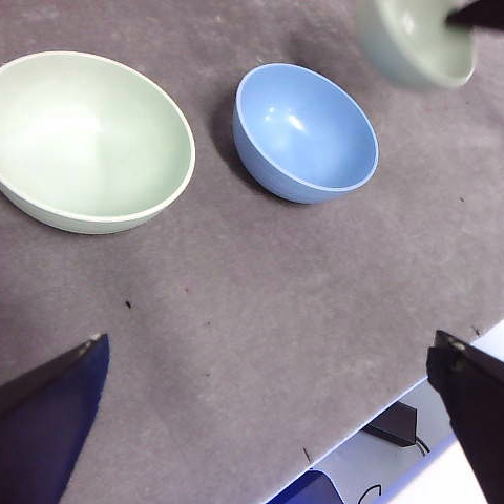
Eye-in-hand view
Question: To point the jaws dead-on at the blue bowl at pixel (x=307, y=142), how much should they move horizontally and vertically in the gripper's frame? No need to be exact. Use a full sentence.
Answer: The alignment correction needed for the blue bowl at pixel (x=307, y=142) in the gripper's frame is 3 cm right and 1 cm up.

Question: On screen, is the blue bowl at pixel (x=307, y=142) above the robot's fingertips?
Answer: Yes.

